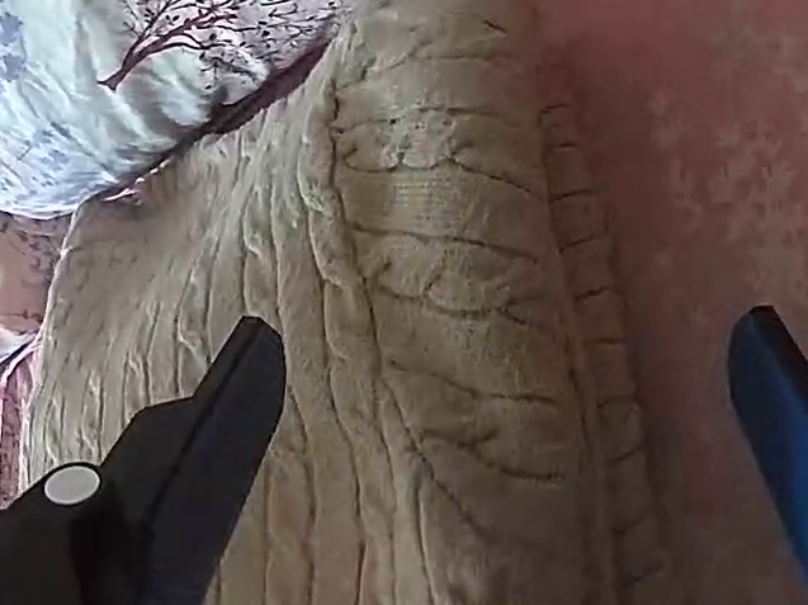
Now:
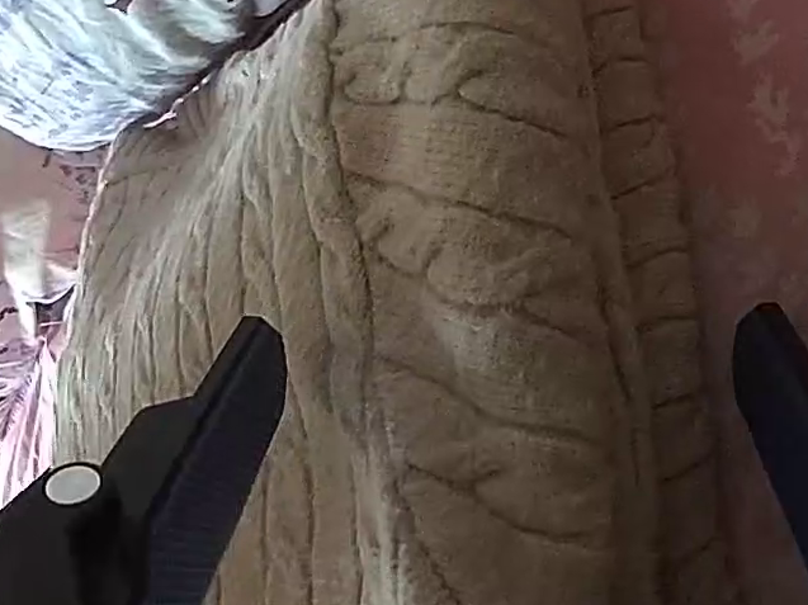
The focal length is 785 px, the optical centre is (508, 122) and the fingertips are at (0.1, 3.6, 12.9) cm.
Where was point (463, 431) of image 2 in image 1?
[462, 408]
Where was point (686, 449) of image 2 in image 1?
[625, 439]
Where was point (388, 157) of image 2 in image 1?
[388, 211]
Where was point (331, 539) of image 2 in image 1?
[332, 518]
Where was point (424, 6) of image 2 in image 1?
[422, 95]
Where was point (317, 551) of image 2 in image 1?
[318, 530]
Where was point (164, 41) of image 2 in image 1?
[142, 119]
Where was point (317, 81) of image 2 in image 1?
[323, 153]
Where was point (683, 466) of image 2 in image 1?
[623, 451]
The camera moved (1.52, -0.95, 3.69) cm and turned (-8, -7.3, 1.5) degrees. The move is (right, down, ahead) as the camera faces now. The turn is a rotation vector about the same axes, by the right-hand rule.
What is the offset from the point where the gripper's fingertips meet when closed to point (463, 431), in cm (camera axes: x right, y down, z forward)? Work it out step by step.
Match in image 1: (462, 408)
Lens distortion: large, but it mostly cancels out here
Without the rotation = (462, 408) rotated by (8, 7.3, -1.5) degrees = (568, 289)
Parallax in y = 289 - 431 = -142 px
Pixels from centre = 289 - 122 = 167 px
Depth = (focal length * move down - pixels from centre * move ahead) / parallax = (785 * (-0.95) - 167 * 3.69) / (-142) = (-745.75 - 616.23) / (-142) = -1361.98 / (-142) = 9.6 cm
Right of the camera ~ -0.6 cm
Down from the camera ~ 4.0 cm
Offset = (right, down, depth) - fingertips = (-0.6, 4.0, 9.6) - (0.1, 3.6, 12.9) = (-0.7, 0.4, -3.3) cm
Would closing now pinch that exact spot? maybe
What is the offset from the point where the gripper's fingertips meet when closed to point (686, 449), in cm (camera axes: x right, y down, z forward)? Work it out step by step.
Match in image 1: (625, 439)
Lens distortion: large, but it mostly cancels out here
Without the rotation = (625, 439) rotated by (8, 7.3, -1.5) degrees = (729, 320)
Parallax in y = 320 - 449 = -129 px
Pixels from centre = 320 - 122 = 198 px
Depth = (focal length * move down - pixels from centre * move ahead) / parallax = (785 * (-0.95) - 198 * 3.69) / (-129) = (-745.75 - 730.62) / (-129) = -1476.37 / (-129) = 11.4 cm
Right of the camera ~ 2.8 cm
Down from the camera ~ 5.2 cm
Offset = (right, down, depth) - fingertips = (2.8, 5.2, 11.4) - (0.1, 3.6, 12.9) = (2.7, 1.6, -1.5) cm
Would closing now pinch that exact spot? maybe
